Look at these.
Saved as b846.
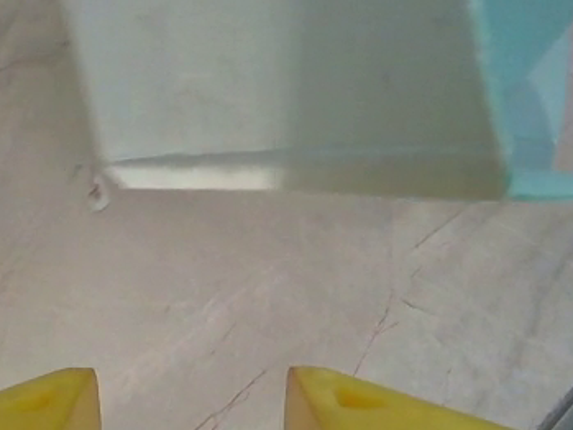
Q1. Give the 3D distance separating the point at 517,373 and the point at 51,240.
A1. Around 18.4 cm.

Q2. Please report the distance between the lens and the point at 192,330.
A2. Maybe 17.5 cm.

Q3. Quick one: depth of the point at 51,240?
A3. That's 15.1 cm.

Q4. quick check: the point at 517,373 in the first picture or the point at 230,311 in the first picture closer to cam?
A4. Looks like the point at 230,311 in the first picture.

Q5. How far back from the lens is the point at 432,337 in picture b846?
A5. Approximately 23.1 cm.

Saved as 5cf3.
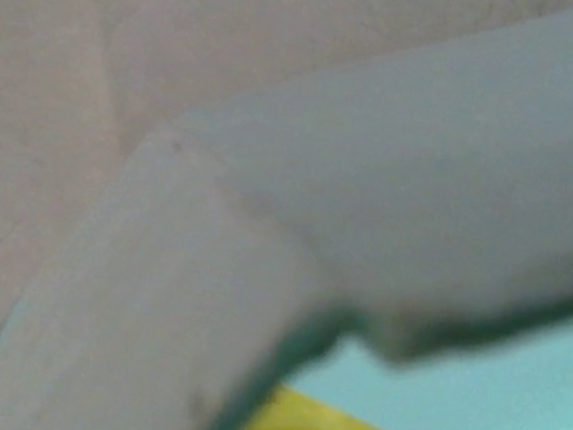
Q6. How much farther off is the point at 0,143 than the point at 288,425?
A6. The point at 0,143 sits 11.0 cm further back.

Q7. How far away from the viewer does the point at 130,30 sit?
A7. Looks like 19.0 cm.

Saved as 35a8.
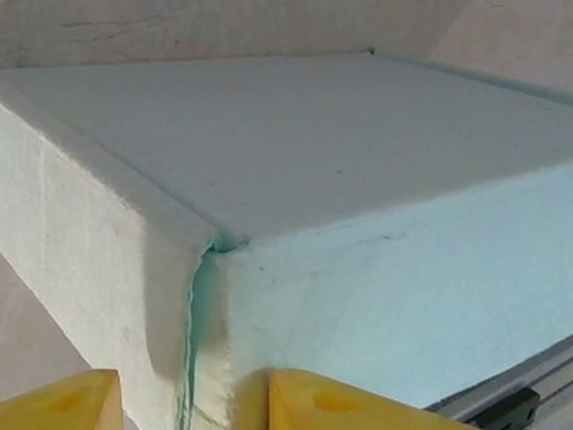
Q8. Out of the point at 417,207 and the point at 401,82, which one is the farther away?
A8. The point at 401,82 is further.

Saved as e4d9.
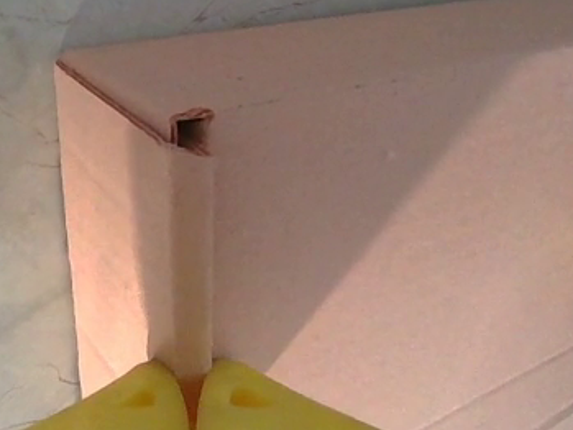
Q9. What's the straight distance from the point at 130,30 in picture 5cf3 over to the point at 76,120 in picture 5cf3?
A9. I'd say 3.2 cm.

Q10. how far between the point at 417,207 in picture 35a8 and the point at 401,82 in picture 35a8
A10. It comes to 9.0 cm.

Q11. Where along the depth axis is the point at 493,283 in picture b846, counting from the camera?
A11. That's 24.9 cm.

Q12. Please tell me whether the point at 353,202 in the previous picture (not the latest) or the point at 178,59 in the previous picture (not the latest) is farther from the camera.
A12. The point at 178,59 in the previous picture (not the latest) is the farther one.

